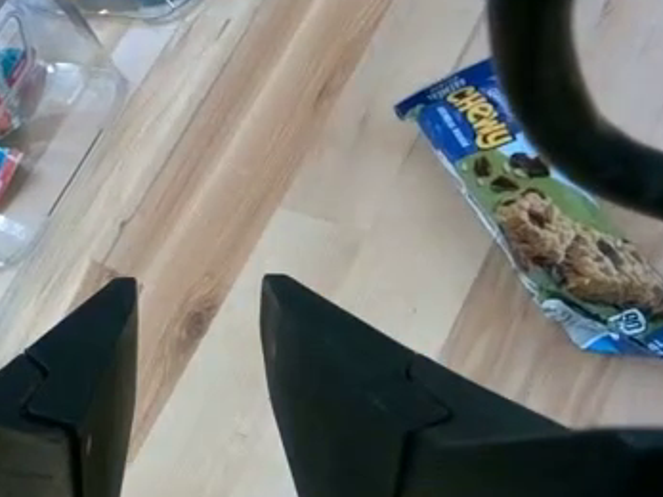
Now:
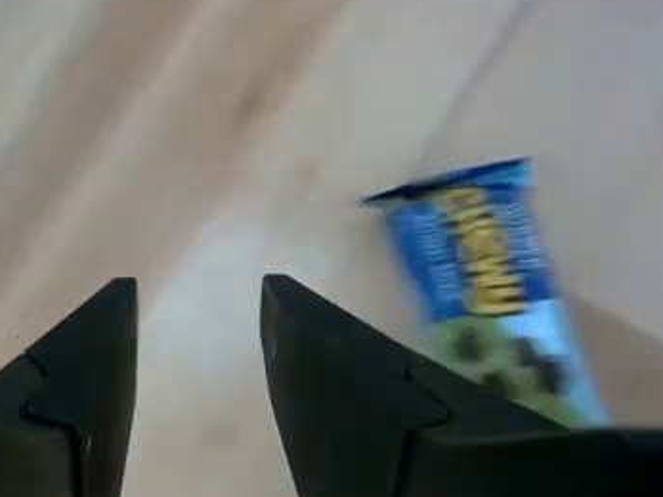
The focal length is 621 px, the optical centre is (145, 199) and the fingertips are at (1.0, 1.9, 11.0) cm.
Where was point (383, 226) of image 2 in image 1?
[420, 135]
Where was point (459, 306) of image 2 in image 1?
[471, 148]
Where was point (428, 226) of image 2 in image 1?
[445, 111]
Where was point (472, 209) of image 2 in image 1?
[469, 95]
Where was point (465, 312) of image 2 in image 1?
[476, 151]
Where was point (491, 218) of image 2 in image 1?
[481, 98]
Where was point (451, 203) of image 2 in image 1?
[454, 96]
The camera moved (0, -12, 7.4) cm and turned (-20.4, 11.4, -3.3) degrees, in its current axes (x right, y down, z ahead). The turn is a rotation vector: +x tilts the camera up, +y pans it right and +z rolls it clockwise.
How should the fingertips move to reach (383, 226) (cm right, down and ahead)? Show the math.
In image 1: (420, 135)
Lens distortion: small
Without the rotation = (420, 135) rotated by (20.4, -11.4, 3.3) degrees = (311, -81)
Disparity in y = -81 - 226 = -307 px
Pixels from centre = -81 - 199 = -280 px
Depth = (focal length × move down - pixels from centre × move ahead) / disparity = (621 × (-12) - (-280) × 7.4) / (-307) = (-7452 - (-2072)) / (-307) = -5380 / (-307) = 17.5 cm
Right of the camera = (x - centre x) × depth / focal length = (383 - 145) × 17.5 / 621 = 6.7 cm
Down from the camera = (y - centre y) × depth / focal length = (226 - 199) × 17.5 / 621 = 0.8 cm
From the fingertips = (right, down, depth) - fingertips = (6.7, 0.8, 17.5) - (1.0, 1.9, 11.0) = (5.7, -1.1, 6.5) cm
Between the fingers? no
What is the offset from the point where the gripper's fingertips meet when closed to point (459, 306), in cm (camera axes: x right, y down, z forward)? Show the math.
In image 1: (471, 148)
Lens distortion: small
Without the rotation = (471, 148) rotated by (20.4, -11.4, 3.3) degrees = (356, -61)
Disparity in y = -61 - 306 = -367 px
Pixels from centre = -61 - 199 = -260 px
Depth = (focal length × move down - pixels from centre × move ahead) / disparity = (621 × (-12) - (-260) × 7.4) / (-367) = (-7452 - (-1924)) / (-367) = -5528 / (-367) = 15.1 cm
Right of the camera = (x - centre x) × depth / focal length = (459 - 145) × 15.1 / 621 = 7.6 cm
Down from the camera = (y - centre y) × depth / focal length = (306 - 199) × 15.1 / 621 = 2.6 cm
From the fingertips = (right, down, depth) - fingertips = (7.6, 2.6, 15.1) - (1.0, 1.9, 11.0) = (6.6, 0.7, 4.1) cm
Between the fingers? no
